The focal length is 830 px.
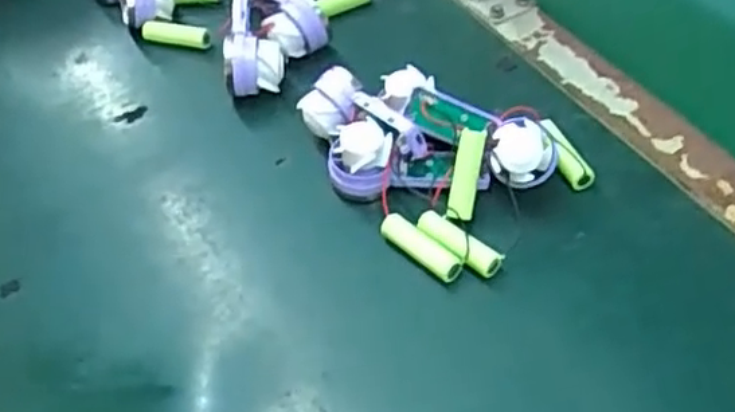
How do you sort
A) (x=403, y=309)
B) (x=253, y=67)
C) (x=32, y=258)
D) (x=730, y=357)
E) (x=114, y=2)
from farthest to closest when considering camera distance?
(x=114, y=2) > (x=253, y=67) > (x=32, y=258) > (x=403, y=309) > (x=730, y=357)

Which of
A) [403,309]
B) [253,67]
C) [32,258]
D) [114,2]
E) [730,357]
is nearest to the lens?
[730,357]

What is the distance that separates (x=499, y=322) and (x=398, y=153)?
0.118 m

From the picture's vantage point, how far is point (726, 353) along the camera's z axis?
0.405 metres

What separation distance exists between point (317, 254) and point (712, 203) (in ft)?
0.740

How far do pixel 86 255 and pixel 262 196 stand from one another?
109mm

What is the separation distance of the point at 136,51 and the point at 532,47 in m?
0.296

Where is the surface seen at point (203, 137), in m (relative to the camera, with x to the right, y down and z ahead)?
(-0.109, -0.046, 0.559)

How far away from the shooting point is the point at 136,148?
56.7 centimetres

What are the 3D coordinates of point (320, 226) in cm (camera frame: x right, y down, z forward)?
(-2.8, 1.2, 49.3)

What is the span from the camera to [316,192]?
0.507 meters

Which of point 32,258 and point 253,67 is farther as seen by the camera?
point 253,67

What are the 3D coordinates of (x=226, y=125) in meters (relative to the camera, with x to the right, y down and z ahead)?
(-0.094, -0.054, 0.561)

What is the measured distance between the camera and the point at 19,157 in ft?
1.891

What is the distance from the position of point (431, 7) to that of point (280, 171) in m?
0.177

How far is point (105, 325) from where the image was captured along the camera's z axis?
0.460 m

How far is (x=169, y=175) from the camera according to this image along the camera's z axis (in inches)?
21.31

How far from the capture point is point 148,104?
59.2 centimetres

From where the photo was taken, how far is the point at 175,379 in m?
0.427

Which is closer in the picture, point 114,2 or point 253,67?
point 253,67

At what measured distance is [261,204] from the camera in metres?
0.514

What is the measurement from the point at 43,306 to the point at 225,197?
0.393 ft

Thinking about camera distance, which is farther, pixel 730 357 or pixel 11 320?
pixel 11 320
